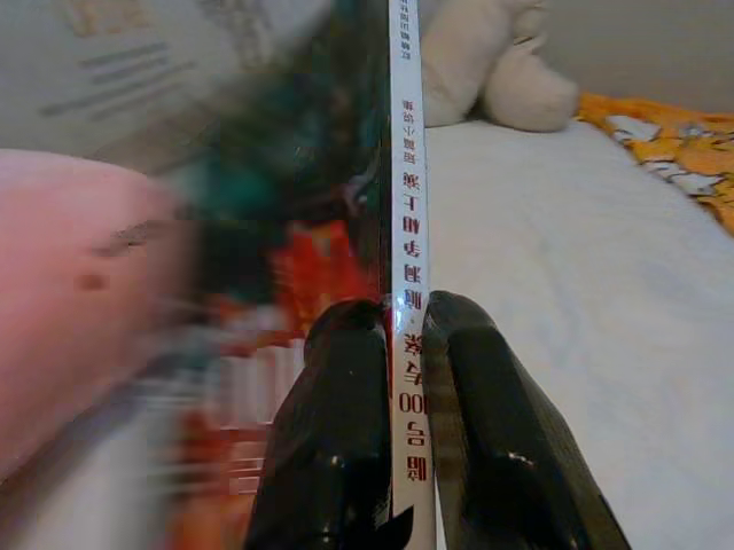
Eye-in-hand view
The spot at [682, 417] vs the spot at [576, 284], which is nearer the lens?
the spot at [682, 417]
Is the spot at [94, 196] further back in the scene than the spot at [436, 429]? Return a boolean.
true
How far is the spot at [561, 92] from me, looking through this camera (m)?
0.942 m
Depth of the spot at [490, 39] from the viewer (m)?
0.939 m
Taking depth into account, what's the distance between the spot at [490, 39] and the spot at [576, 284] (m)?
0.673 m
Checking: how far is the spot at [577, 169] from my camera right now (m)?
0.800 m
